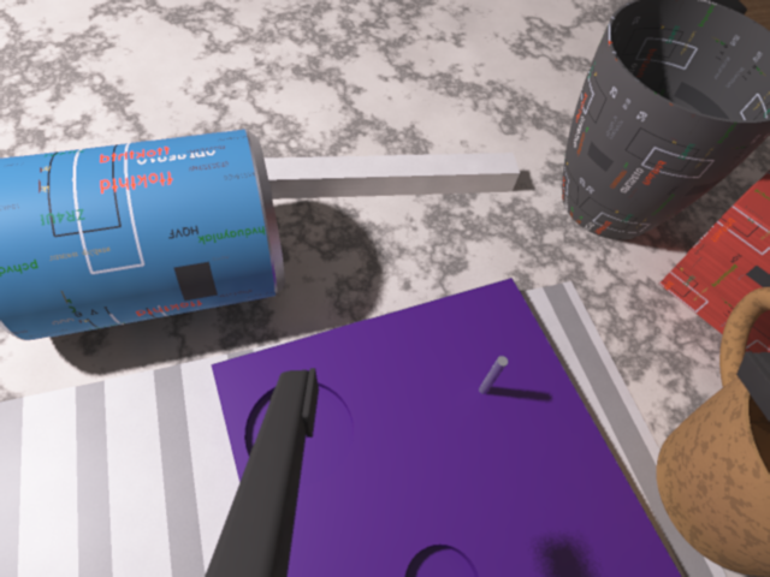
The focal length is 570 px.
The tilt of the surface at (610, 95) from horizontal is 88°.
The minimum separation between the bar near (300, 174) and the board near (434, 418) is 65 mm.
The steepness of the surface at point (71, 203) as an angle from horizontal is 17°.
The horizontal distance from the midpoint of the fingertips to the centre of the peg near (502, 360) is 45 mm.
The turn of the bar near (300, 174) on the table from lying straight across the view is 7°.
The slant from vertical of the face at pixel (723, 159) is 3°.
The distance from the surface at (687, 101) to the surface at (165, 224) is 267 mm.
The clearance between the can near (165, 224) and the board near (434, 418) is 21 mm.
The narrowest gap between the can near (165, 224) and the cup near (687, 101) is 149 mm.
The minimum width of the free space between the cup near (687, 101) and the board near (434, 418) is 59 mm.
